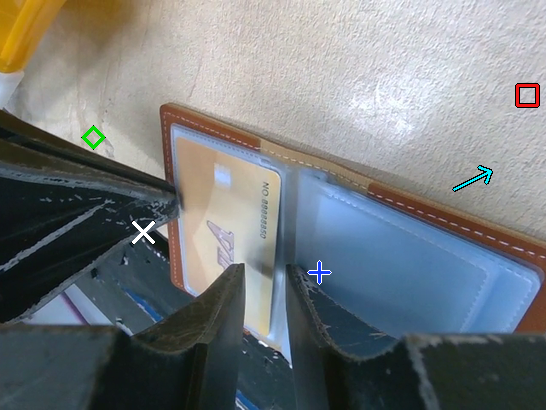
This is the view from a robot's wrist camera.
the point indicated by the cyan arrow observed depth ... 9.4 centimeters
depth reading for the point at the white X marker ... 15.8 centimeters
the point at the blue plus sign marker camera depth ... 13.3 centimeters
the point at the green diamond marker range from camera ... 21.8 centimeters
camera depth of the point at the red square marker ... 8.3 centimeters
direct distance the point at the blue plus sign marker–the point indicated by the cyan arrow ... 6.4 centimeters
